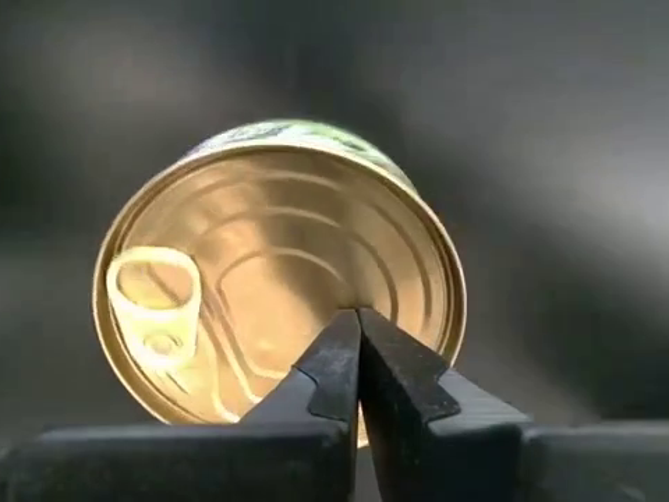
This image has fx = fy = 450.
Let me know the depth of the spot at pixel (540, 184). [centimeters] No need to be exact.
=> Depth: 13 cm.
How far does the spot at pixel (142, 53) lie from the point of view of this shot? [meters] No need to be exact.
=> Roughly 0.11 m.
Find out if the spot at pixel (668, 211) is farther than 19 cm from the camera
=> no
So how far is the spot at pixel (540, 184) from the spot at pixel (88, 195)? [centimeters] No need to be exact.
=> Somewhere around 13 cm.
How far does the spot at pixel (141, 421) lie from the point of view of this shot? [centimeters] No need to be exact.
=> Approximately 16 cm.
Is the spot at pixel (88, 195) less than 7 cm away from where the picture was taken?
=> no
